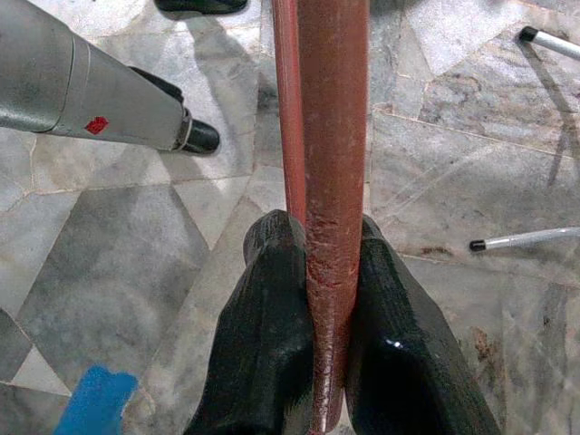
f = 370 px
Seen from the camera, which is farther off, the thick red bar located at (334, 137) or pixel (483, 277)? Pixel (483, 277).
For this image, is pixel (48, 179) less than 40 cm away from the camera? No.
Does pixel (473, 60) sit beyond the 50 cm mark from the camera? Yes.
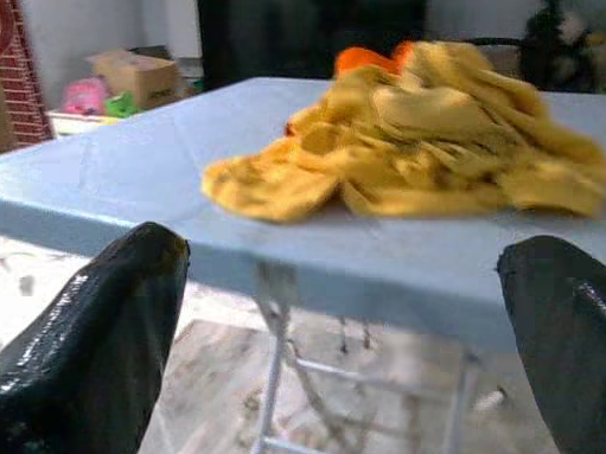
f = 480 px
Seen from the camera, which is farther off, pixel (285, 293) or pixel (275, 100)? Pixel (275, 100).
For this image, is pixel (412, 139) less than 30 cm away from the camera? No.
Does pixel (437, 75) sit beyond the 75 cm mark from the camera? No.
